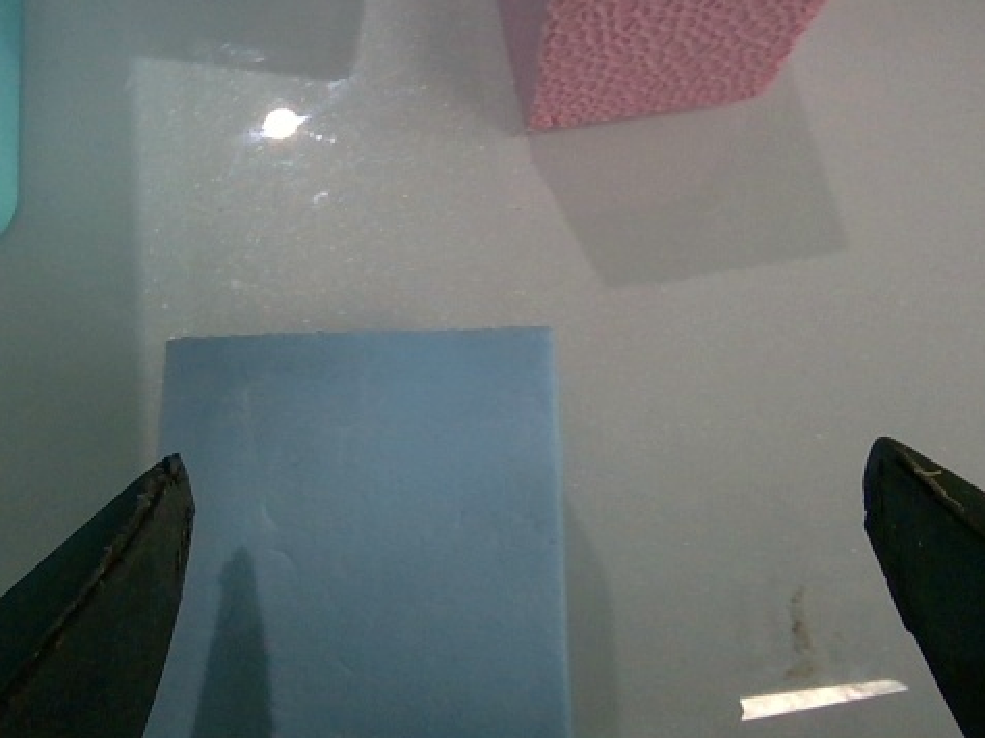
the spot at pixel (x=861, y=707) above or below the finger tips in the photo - Below
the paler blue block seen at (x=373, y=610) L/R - Left
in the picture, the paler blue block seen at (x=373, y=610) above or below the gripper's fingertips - Below
